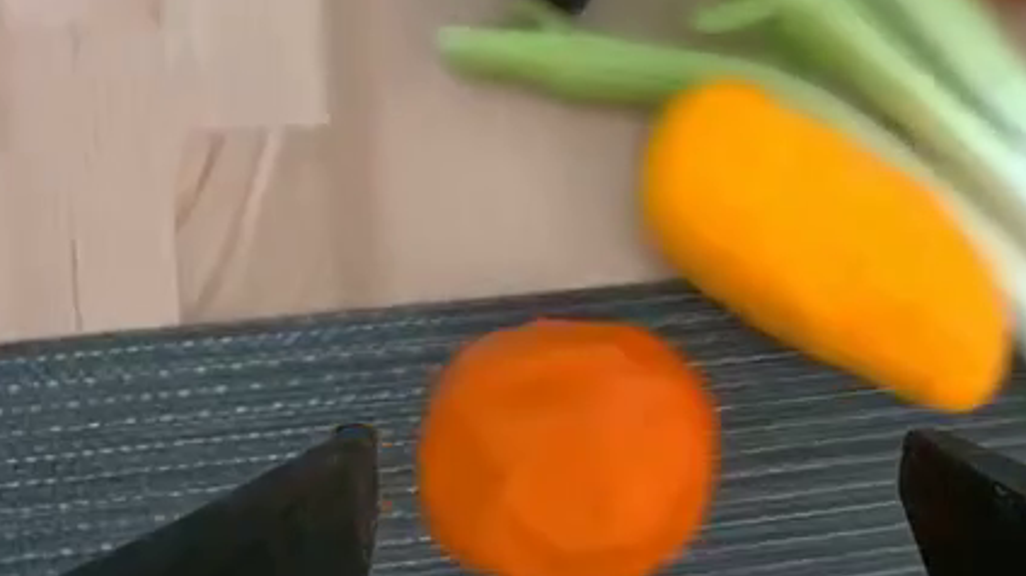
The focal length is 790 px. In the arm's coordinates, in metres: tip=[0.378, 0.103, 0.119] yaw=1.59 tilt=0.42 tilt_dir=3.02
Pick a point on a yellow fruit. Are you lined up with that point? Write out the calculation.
Yellow fruit: pixel (828, 245)
Going straight down, the gripper lands at: (605, 422)
Offset right in the image: about 0.059 m
Offset up in the image: about 0.044 m
Image right, in the arm's axes = (cos(yaw), sin(yaw)) = (cos(1.59), sin(1.59)) = (-0.019, 1.000)
Image up, in the arm's axes = (-sin(yaw), cos(yaw)) = (-1.000, -0.019)
Move = offset right * image right + offset up * image up = 0.059 * (-0.019, 1.000) + 0.044 * (-1.000, -0.019) = (-0.045, 0.058) m
Target = tip + move = (0.378, 0.103) + (-0.045, 0.058) = (0.333, 0.161) m
Distance to move = sqrt((-0.045)^2 + 0.058^2) = 0.073 m
Lined up (within 0.02 m)? 0.073 >= 0.02, so no
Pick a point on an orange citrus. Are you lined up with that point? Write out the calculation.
Orange citrus: pixel (567, 451)
Going straight down, the gripper lands at: (605, 422)
Offset right in the image: about -0.009 m
Offset up in the image: about -0.006 m
Image right, in the arm's axes = (cos(yaw), sin(yaw)) = (cos(1.59), sin(1.59)) = (-0.019, 1.000)
Image up, in the arm's axes = (-sin(yaw), cos(yaw)) = (-1.000, -0.019)
Move = offset right * image right + offset up * image up = -0.009 * (-0.019, 1.000) + (-0.006) * (-1.000, -0.019) = (0.006, -0.009) m
Target = tip + move = (0.378, 0.103) + (0.006, -0.009) = (0.384, 0.094) m
Distance to move = sqrt(0.006^2 + (-0.009)^2) = 0.011 m
Lined up (within 0.02 m)? 0.011 < 0.02, so yes
